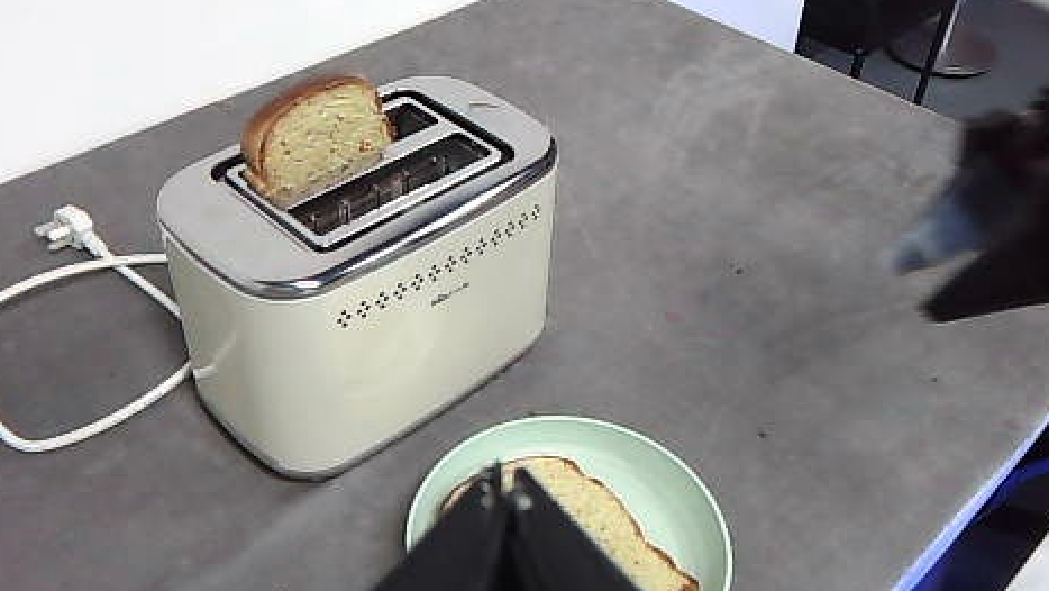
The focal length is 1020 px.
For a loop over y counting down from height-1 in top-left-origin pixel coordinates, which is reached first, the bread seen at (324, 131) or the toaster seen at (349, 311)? the toaster
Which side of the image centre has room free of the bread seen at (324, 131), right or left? right
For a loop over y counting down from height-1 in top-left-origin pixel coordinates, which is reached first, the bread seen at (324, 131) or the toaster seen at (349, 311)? the toaster
